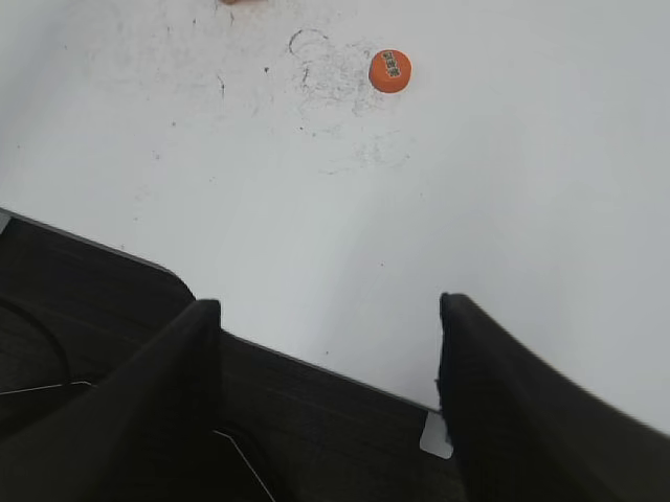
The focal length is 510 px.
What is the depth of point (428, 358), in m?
0.300
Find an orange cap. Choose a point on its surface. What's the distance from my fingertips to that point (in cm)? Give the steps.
Where the fingertips would meet: pixel (332, 339), depth: about 12.1 cm
Orange cap: pixel (392, 67), depth: about 36.0 cm
Ahead = object depth - fingertip depth = 36.0 - 12.1 = 23.9 cm
Right of the fingertips: about 3.9 cm
Down from the fingertips: about -14.0 cm
Total distance = sqrt(ahead^2 + right^2 + down^2) = sqrt(23.9^2 + 3.9^2 + (-14.0)^2) = 28.0 cm
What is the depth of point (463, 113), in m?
0.361
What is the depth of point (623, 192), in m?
0.340
